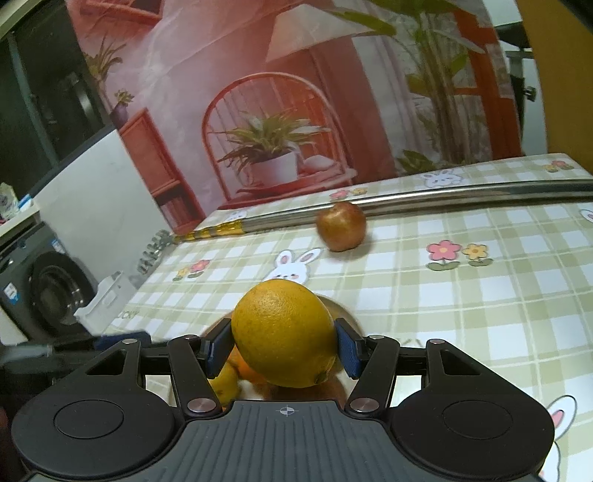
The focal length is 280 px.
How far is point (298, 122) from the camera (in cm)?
67.5
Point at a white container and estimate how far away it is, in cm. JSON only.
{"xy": [116, 290], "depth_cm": 113.4}
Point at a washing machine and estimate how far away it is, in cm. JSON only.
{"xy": [48, 281], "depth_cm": 107.2}
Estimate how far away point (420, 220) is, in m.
0.35
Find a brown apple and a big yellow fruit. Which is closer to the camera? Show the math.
Brown apple: at (343, 223), depth ~ 33.5 cm
Big yellow fruit: at (282, 327), depth ~ 11.7 cm
Compare the depths: 11.7 < 33.5
Closer to the camera: big yellow fruit
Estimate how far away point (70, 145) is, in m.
1.37
